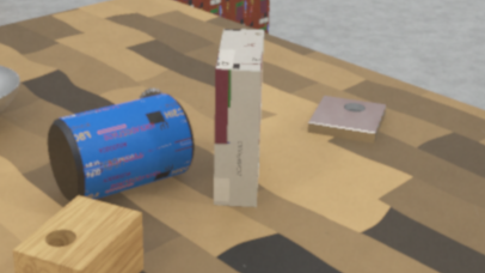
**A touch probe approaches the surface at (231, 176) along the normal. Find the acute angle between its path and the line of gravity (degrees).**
90

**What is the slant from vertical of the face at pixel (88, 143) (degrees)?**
46

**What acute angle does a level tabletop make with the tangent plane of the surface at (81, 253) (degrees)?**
0

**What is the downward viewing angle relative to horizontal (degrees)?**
27

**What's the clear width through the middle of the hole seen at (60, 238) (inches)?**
0.8

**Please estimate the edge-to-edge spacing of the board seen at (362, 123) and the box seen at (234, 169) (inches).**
2.7

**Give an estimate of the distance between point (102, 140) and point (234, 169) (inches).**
4.4

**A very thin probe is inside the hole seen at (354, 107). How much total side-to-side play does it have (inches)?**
0.9

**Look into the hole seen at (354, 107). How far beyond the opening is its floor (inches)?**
0.3

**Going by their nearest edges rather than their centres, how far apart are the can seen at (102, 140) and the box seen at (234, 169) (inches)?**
0.8

